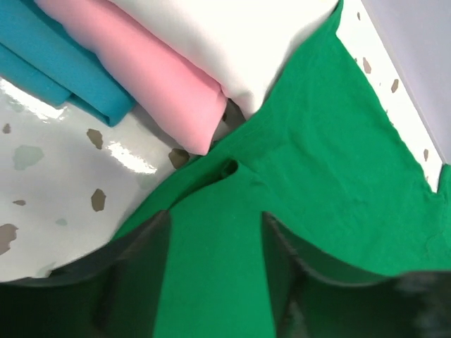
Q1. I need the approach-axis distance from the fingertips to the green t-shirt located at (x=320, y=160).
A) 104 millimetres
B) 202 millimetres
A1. A

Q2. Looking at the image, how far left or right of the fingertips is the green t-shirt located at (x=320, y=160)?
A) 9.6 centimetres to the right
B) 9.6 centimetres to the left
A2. A

